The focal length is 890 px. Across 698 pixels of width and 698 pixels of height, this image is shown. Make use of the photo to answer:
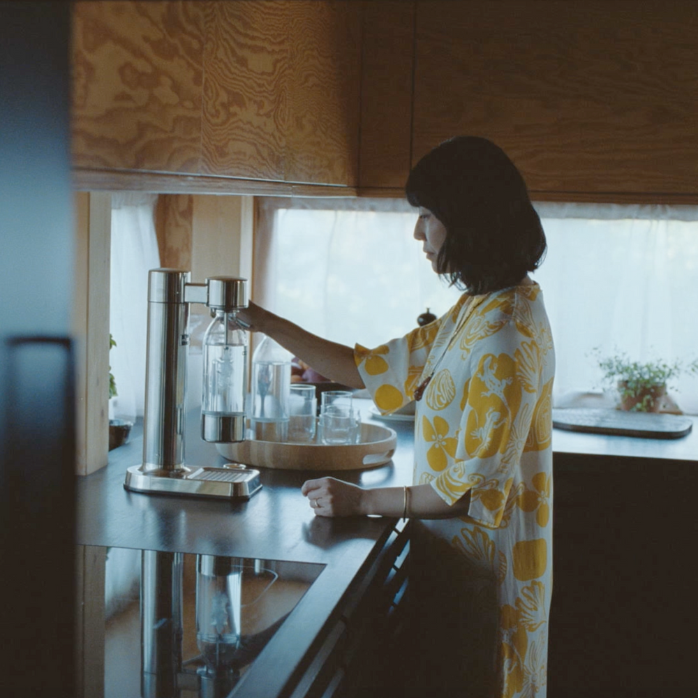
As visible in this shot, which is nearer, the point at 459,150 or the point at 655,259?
the point at 459,150

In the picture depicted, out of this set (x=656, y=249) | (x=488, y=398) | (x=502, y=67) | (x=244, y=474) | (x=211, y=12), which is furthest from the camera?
(x=656, y=249)

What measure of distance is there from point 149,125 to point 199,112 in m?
0.18

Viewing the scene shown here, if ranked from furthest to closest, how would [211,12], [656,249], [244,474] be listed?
[656,249], [244,474], [211,12]

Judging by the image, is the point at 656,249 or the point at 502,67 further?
the point at 656,249

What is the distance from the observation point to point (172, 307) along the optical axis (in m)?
1.64

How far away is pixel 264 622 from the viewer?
1099 millimetres

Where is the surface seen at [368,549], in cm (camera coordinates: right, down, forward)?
(3, 32, 142)

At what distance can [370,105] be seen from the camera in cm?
250

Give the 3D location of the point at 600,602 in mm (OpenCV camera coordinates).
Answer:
(718, 724, 2531)

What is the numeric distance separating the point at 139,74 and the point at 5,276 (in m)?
0.72

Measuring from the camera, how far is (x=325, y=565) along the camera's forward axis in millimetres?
1343

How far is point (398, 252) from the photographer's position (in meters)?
3.15

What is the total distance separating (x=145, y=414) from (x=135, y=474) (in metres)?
0.12

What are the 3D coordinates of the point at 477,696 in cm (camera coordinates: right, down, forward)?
(24, 65, 166)

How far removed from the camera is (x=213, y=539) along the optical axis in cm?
144

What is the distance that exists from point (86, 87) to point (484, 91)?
1.76 meters

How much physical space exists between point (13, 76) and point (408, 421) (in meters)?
2.42

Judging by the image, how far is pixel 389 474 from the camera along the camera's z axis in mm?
1940

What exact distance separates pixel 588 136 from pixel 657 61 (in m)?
0.26

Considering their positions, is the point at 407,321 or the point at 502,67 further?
the point at 407,321

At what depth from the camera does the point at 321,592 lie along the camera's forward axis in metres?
1.22

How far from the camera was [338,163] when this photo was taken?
88.5 inches
